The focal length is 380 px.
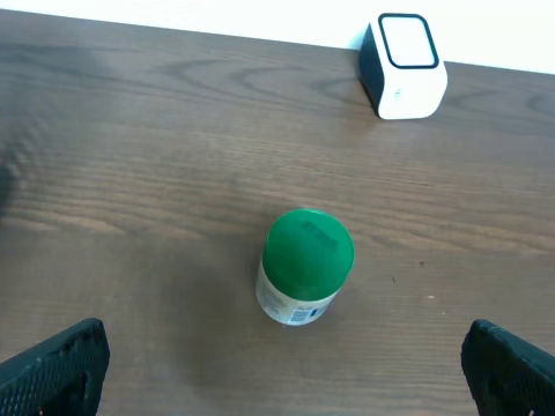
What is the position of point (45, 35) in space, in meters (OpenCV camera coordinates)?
(-0.312, -0.233, 0.506)

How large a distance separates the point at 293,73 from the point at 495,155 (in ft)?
0.960

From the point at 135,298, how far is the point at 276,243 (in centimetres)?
14.0

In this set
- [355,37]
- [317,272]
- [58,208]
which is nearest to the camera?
[317,272]

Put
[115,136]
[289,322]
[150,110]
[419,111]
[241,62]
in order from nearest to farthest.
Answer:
[289,322], [115,136], [150,110], [419,111], [241,62]

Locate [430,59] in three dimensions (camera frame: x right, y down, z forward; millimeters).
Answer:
(192, -187, 466)

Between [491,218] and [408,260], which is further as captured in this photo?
[491,218]

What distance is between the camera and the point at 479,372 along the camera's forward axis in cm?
8.8

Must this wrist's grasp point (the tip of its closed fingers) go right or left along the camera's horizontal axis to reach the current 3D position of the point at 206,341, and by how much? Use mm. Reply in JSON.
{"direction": "left", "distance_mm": 58}

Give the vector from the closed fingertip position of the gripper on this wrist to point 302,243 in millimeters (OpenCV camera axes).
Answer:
(18, -8, 178)

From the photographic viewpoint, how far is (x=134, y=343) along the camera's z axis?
0.299 m

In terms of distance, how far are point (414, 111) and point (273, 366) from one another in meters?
0.365

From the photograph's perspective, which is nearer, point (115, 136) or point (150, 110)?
point (115, 136)

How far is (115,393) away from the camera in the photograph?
0.908 feet

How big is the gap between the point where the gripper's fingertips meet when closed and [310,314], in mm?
209

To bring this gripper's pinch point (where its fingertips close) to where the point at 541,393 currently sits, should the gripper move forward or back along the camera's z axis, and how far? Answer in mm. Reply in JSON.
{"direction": "back", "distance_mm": 28}

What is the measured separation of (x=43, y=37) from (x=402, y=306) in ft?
1.830

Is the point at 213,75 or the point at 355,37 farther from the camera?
the point at 355,37

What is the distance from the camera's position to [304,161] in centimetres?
43.5

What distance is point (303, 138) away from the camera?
45.6 cm

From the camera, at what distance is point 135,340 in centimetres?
30.1

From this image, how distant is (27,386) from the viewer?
0.231 feet

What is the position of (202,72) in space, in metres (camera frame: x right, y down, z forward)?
(-0.100, -0.182, 0.503)

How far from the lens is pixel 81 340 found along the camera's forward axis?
89 millimetres

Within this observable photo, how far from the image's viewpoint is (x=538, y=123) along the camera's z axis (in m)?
0.538

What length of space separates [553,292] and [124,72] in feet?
1.826

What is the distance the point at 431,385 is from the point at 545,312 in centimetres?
15.2
